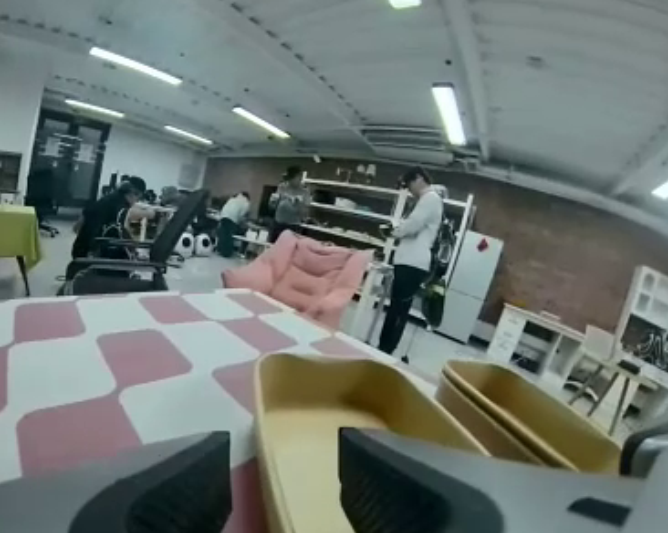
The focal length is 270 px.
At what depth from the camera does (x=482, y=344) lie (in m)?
4.133

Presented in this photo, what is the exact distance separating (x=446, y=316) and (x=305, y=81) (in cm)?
375.1

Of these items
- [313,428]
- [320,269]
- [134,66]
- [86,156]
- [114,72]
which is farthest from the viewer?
[86,156]

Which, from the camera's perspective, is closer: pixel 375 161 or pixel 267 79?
pixel 267 79

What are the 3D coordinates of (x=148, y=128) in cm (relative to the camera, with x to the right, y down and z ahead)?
(-382.9, -311.7, 490.3)

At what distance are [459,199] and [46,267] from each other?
5.844 meters

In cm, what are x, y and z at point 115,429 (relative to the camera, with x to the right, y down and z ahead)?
(-12.1, 9.1, 10.9)

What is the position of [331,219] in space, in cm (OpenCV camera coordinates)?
(-4.5, -91.5, 544.2)

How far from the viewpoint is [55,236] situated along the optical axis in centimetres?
324.2

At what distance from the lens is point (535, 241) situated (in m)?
4.012

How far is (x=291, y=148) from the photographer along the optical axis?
5758mm

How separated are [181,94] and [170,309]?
5.506 meters

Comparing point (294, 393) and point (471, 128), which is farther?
point (471, 128)

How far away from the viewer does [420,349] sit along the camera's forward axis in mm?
3050

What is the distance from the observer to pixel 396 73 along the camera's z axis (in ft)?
9.734

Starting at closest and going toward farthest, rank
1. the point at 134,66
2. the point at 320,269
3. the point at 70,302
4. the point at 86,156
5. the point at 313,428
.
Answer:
the point at 313,428 < the point at 70,302 < the point at 320,269 < the point at 134,66 < the point at 86,156

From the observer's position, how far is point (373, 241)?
478.7cm

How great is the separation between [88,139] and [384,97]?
5631 mm

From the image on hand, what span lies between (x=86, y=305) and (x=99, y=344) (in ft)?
0.295

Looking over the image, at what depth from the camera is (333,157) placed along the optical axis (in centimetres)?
544.8

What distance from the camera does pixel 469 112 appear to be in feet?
10.849

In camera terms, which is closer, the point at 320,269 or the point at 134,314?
the point at 134,314

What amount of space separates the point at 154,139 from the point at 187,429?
22.325 feet
